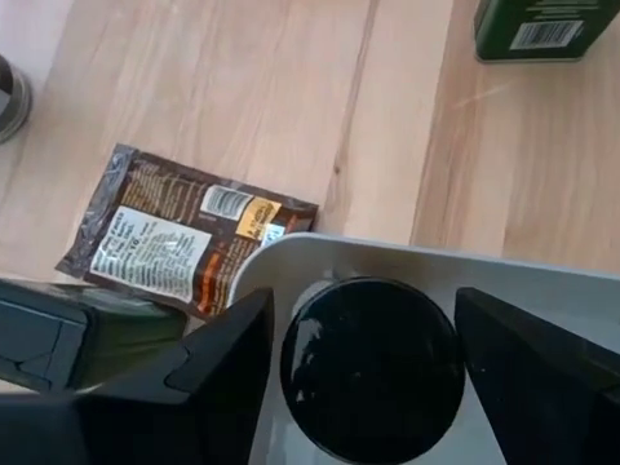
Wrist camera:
Q1. Depth ordering question: the spot at (372, 394) in front of the spot at (322, 137) relative to the camera?
Options: No | Yes
A1. Yes

Q2. From where the camera stands, is the spot at (243, 82) or the black-lidded dark jar @ (371, 368) closer?
Options: the spot at (243, 82) | the black-lidded dark jar @ (371, 368)
A2. the black-lidded dark jar @ (371, 368)

Q3. Is it the spot at (244, 103) or the black lid @ (293, 375) that's closer to the camera?
Options: the spot at (244, 103) | the black lid @ (293, 375)
A3. the black lid @ (293, 375)

Q4. the depth at the spot at (366, 328)?
Options: 4 inches | 7 inches
A4. 4 inches

Q5. Is the spot at (547, 87) less than 3.8 inches out from the lens?
Options: No | Yes
A5. No

